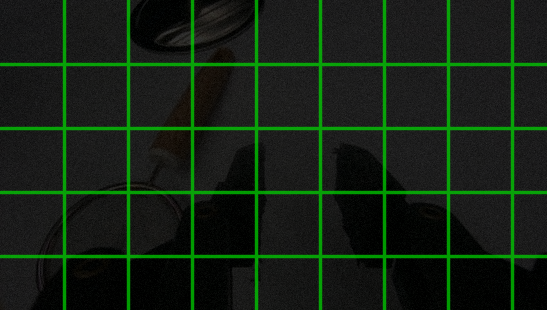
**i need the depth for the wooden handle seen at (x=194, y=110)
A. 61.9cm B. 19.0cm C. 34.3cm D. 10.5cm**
B

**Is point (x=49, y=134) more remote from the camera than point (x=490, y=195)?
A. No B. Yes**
B

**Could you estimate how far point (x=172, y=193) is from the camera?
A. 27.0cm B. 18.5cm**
B

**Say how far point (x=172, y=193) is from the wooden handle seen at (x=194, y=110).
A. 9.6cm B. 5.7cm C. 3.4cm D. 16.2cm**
B

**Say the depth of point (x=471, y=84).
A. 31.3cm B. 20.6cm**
B

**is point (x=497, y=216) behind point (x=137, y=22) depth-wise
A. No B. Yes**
A

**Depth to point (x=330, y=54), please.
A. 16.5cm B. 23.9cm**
B

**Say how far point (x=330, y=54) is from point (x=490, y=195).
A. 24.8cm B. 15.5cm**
B

